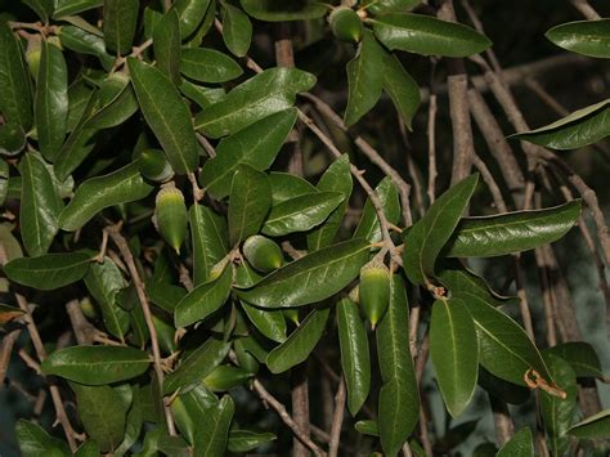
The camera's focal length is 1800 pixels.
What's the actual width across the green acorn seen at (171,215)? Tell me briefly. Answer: Around 0.4 in across.
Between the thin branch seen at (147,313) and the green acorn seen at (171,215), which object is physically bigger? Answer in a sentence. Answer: I'd go with the thin branch.
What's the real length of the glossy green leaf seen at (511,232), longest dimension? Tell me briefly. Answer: Maybe 1.6 in.
